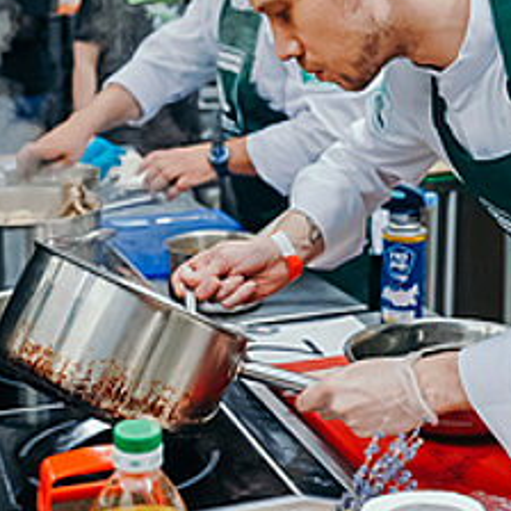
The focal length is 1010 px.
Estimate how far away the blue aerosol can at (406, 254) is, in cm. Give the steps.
Edges: (406, 186), (401, 323)
Real span ~ 20.2 cm
Apparent span = sqrt((406 - 401)**2 + (323 - 186)**2) = 137 px
Depth = focal length * real span / apparent span = 1010 * 20.2 / 137 = 148.9 cm
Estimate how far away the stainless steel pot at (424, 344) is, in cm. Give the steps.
Edges: (356, 331), (501, 331)
Real span ~ 18.3 cm
Apparent span = 501 - 356 = 145 px
Depth = focal length * real span / apparent span = 1010 * 18.3 / 145 = 127.5 cm
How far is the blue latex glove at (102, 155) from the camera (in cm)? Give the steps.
Edges: (124, 148), (100, 178)
Real span ~ 10.1 cm
Apparent span = sqrt((124 - 100)**2 + (178 - 148)**2) = 38 px
Depth = focal length * real span / apparent span = 1010 * 10.1 / 38 = 268.4 cm
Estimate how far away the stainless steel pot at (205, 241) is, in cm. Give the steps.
Edges: (166, 240), (259, 306)
Real span ~ 19.0 cm
Apparent span = sqrt((259 - 166)**2 + (306 - 240)**2) = 114 px
Depth = focal length * real span / apparent span = 1010 * 19.0 / 114 = 168.3 cm
